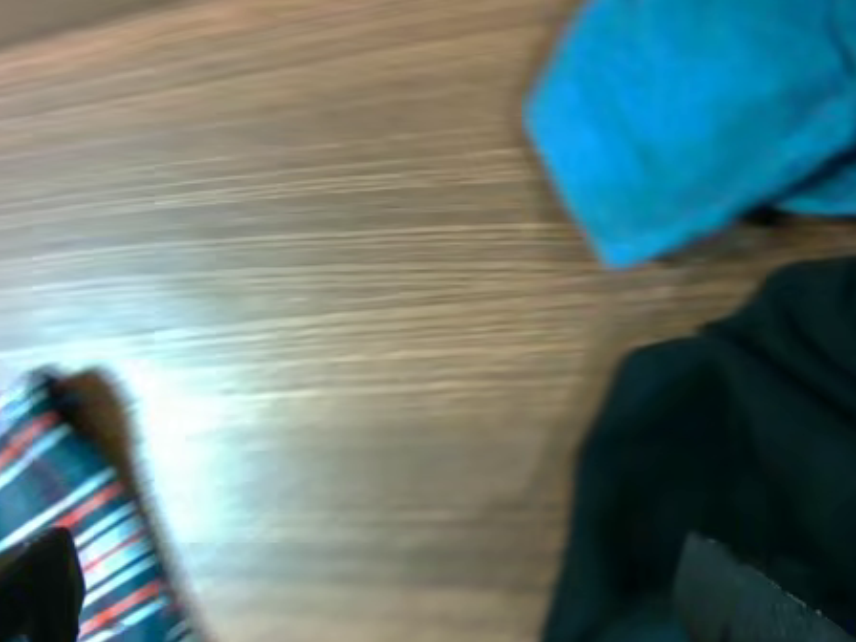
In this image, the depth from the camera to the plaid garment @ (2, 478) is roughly twenty-four centimetres.
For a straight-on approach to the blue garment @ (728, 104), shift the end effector ten centimetres right and six centimetres up.
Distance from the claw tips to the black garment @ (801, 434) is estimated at twelve centimetres.
